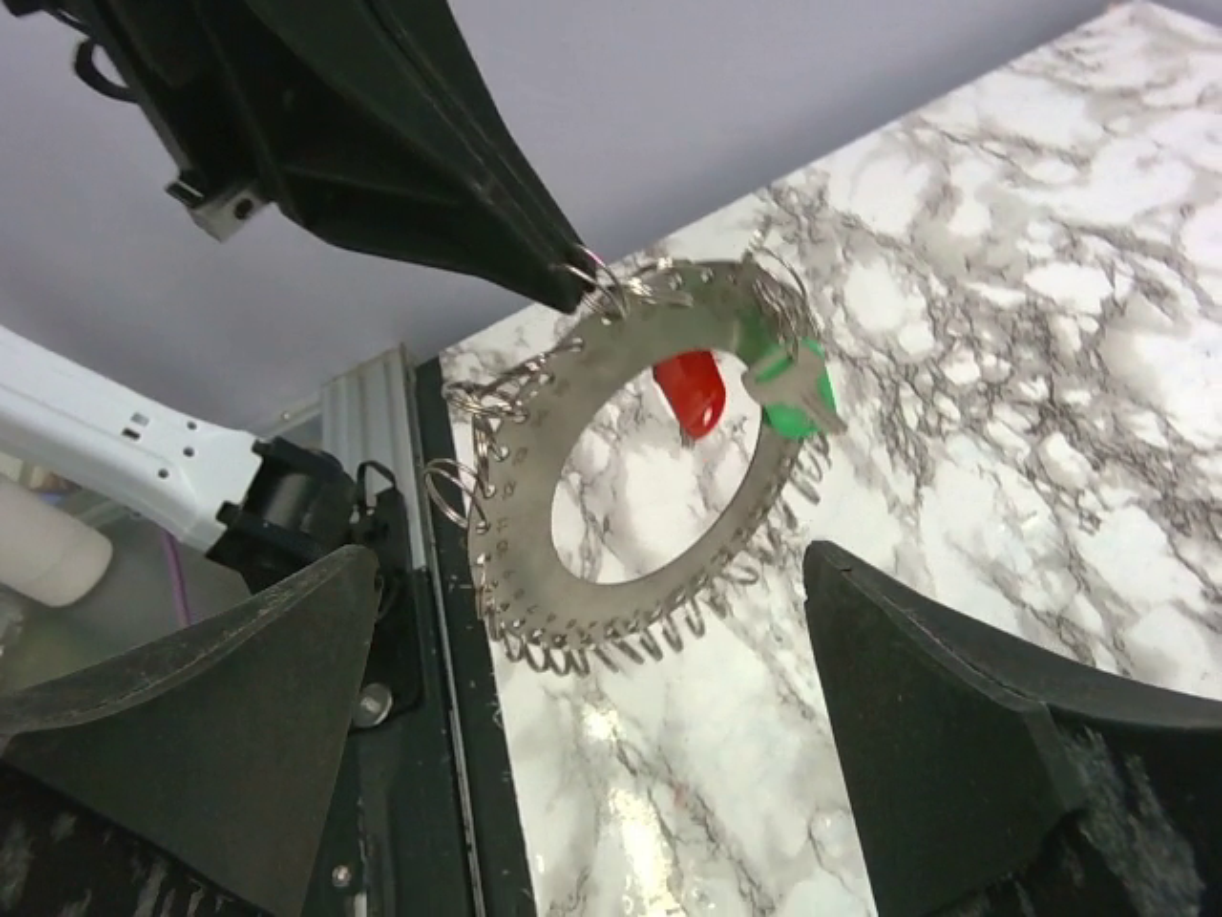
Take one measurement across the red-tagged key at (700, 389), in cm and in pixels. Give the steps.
Real size ~ 1.8 cm
Edge pixels: (670, 405), (721, 380)
Size in the image = sqrt((721 - 670)**2 + (405 - 380)**2) = 57 px
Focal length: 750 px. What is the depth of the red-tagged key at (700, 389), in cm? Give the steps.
Distance = focal length * real size / size in the image = 750 * 1.8 / 57 = 23.7 cm
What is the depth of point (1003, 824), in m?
0.073
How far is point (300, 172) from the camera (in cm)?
18.3
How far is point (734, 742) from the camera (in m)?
0.404
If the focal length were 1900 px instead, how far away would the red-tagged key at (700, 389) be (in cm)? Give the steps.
Distance = focal length * real size / size in the image = 1900 * 1.8 / 57 = 60.0 cm
